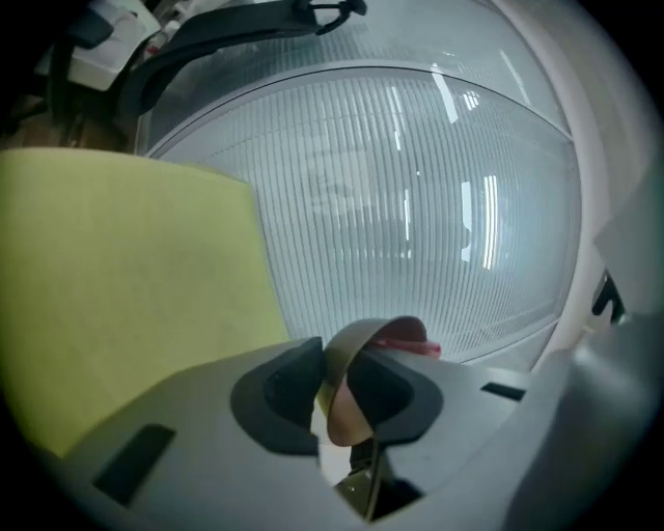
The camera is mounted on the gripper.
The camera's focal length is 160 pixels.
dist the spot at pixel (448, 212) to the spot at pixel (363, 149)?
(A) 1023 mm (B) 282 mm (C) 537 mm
(B) 282 mm
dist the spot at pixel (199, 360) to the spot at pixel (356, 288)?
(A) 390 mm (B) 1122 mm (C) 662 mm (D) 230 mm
(A) 390 mm
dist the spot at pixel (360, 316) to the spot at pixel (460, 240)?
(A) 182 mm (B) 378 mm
(B) 378 mm
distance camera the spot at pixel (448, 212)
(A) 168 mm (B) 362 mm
(B) 362 mm
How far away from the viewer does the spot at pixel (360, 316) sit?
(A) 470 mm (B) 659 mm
(A) 470 mm
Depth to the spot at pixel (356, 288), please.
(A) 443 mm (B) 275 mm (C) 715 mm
(A) 443 mm
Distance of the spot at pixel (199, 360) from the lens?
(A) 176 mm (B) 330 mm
(A) 176 mm
